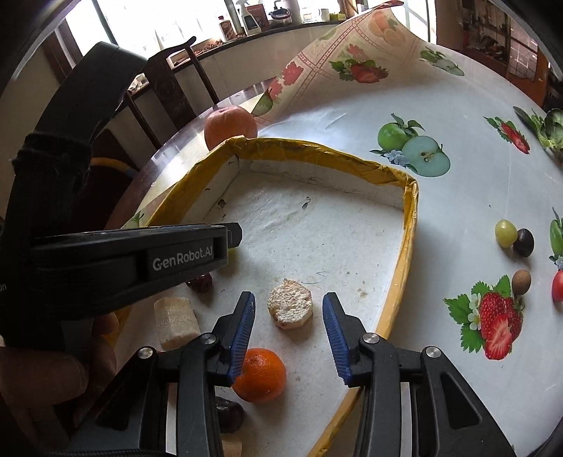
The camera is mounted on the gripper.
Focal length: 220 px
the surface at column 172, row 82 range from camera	69.5 cm.
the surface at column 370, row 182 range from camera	16.7 cm.
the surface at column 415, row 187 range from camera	13.4 cm.
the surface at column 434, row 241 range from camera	15.1 cm.
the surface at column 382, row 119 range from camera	22.1 cm.
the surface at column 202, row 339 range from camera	7.6 cm.
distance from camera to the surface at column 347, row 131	23.3 cm.
